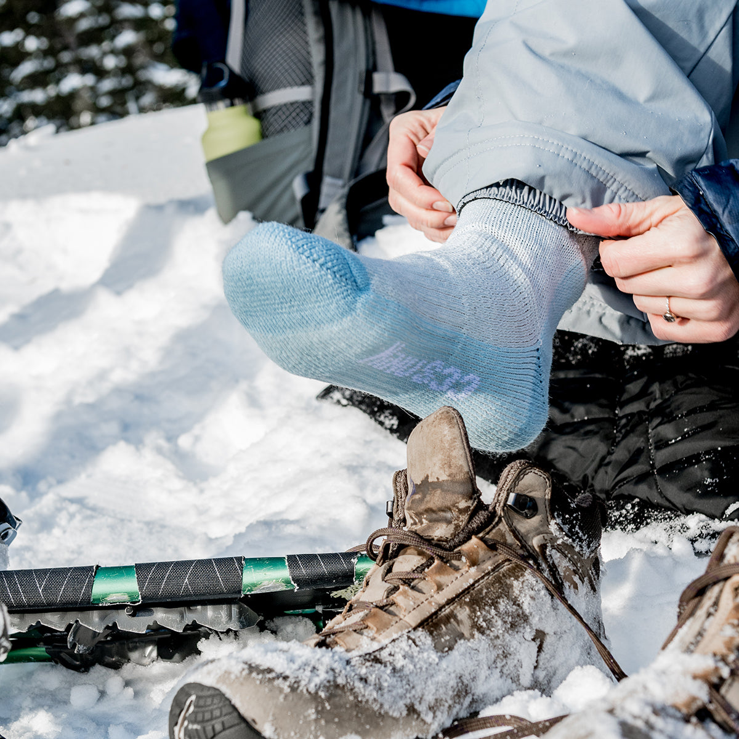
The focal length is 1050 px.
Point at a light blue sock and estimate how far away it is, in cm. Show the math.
Pixel: (421, 314)
Opposite edges: (226, 296), (554, 326)
Apparent size = √((554 - 226)² + (326 - 296)²) = 329 px
True size ≈ 21.4 cm
Depth = focal length × true size / apparent size = 1050 × 21.4 / 329 = 68.3 cm
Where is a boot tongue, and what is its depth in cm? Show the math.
Pixel: (440, 478)
Opposite edges: (439, 543), (442, 407)
Apparent size = √((442 - 439)² + (543 - 407)²) = 136 px
True size ≈ 8.3 cm
Depth = focal length × true size / apparent size = 1050 × 8.3 / 136 = 64.1 cm
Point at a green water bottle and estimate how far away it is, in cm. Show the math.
Pixel: (229, 129)
Opposite edges: (203, 151), (250, 112)
Apparent size = √((250 - 203)² + (151 - 112)²) = 61 px
True size ≈ 7.6 cm
Depth = focal length × true size / apparent size = 1050 × 7.6 / 61 = 130.8 cm
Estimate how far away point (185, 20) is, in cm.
139.0
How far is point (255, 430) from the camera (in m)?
0.991
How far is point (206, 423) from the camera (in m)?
1.018
